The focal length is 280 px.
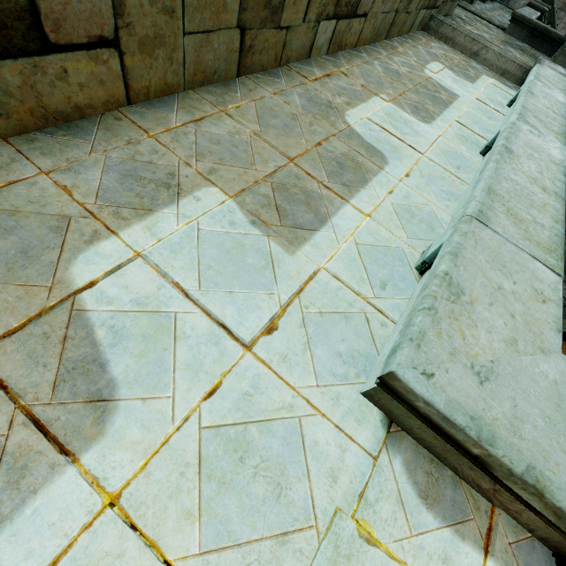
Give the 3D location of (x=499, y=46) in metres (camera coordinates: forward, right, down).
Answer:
(8.72, 6.66, -7.29)

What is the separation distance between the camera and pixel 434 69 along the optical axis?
6.23m

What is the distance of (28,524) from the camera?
1127mm

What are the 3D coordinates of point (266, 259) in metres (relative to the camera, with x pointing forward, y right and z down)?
(2.16, -0.12, -0.18)

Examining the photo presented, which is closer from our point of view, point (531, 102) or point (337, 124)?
point (337, 124)

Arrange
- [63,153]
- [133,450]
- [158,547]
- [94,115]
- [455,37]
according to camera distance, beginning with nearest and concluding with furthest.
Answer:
[158,547] → [133,450] → [63,153] → [94,115] → [455,37]

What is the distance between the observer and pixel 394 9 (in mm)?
5887

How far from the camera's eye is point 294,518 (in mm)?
1378

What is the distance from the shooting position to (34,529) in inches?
44.3

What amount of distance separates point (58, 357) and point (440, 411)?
1899 mm

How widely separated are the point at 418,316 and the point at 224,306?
1.16 meters

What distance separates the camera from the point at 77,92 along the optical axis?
7.57 feet

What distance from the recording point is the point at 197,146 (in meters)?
2.67

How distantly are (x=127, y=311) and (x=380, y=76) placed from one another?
227 inches

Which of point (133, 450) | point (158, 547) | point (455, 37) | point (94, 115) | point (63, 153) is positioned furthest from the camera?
point (455, 37)

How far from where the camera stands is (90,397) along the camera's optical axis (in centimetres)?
142

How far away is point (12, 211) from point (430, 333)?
2.62 m

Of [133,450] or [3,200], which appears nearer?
[133,450]

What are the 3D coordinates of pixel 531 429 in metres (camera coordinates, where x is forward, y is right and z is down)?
(1.31, 1.15, 0.68)

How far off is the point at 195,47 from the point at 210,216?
6.59 feet

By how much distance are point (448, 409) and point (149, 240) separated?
79.5 inches

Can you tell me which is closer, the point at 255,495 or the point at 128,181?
the point at 255,495

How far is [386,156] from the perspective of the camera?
357cm
